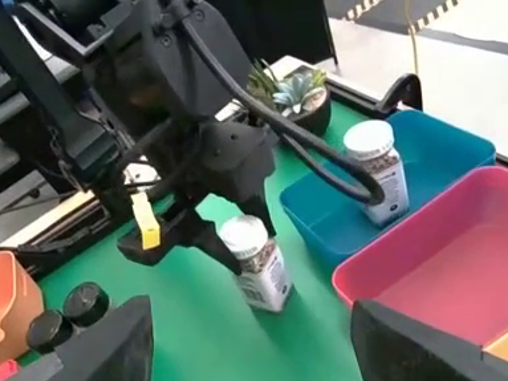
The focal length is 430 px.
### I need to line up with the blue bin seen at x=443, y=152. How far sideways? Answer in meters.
Right: 0.237 meters

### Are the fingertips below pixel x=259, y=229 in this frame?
Yes

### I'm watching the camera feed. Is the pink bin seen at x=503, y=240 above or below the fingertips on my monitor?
Above

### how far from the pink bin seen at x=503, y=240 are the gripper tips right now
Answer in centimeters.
39.4 centimeters

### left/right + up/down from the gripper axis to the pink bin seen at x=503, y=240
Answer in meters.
Right: 0.261 meters; down: 0.085 meters

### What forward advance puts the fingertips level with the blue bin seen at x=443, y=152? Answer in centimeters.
37.6 centimeters

